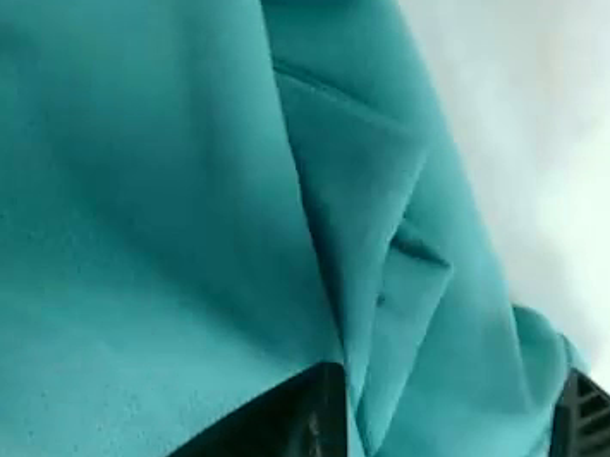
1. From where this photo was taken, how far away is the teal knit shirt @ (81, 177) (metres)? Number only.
0.140
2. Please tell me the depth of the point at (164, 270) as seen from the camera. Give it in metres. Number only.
0.143
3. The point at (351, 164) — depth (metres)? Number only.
0.134
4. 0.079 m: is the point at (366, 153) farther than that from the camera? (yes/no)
yes
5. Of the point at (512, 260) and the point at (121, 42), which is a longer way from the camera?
point at (512, 260)
